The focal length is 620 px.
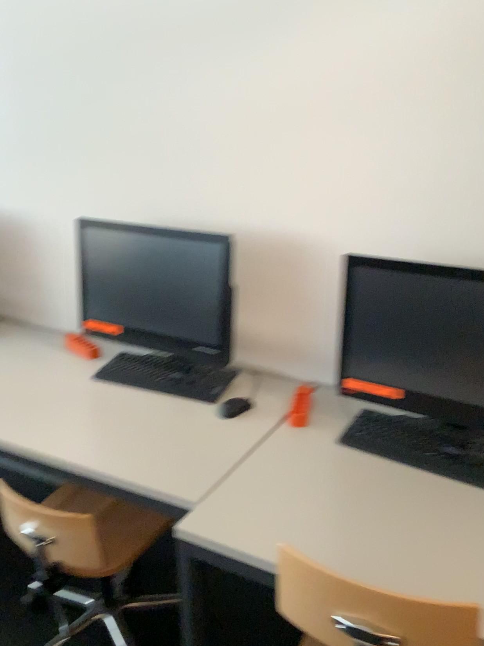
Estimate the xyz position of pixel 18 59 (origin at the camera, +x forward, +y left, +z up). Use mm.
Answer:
(2237, 792, 936)

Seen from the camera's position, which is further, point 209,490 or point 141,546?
point 141,546

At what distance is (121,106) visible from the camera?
2070mm

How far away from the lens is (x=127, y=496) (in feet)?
5.81

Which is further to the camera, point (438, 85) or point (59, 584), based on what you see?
point (59, 584)

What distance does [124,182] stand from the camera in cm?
216

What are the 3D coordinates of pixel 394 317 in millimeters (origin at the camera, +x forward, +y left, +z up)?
(1566, -383, 14)

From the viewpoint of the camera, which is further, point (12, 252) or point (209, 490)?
point (12, 252)

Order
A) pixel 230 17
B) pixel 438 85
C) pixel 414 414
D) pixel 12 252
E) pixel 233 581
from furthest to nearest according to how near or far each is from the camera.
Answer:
pixel 12 252 > pixel 233 581 > pixel 230 17 > pixel 414 414 > pixel 438 85

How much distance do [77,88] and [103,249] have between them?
1.92 ft

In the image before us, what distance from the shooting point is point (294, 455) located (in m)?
1.54

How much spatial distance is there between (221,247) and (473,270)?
70cm

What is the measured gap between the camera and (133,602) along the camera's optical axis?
194 cm

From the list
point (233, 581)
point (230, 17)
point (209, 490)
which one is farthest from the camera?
point (233, 581)

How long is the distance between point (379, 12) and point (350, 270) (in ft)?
2.19

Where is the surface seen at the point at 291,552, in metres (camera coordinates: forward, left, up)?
(1.14, -0.09, -0.42)

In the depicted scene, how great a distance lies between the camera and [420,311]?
59.7 inches

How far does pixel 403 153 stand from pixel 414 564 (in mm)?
1027

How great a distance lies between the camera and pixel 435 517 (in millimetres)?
1291

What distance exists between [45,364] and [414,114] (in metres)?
1.37

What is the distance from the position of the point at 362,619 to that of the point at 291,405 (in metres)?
0.76

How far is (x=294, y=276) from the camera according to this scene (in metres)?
1.93

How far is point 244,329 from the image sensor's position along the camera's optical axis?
204 centimetres
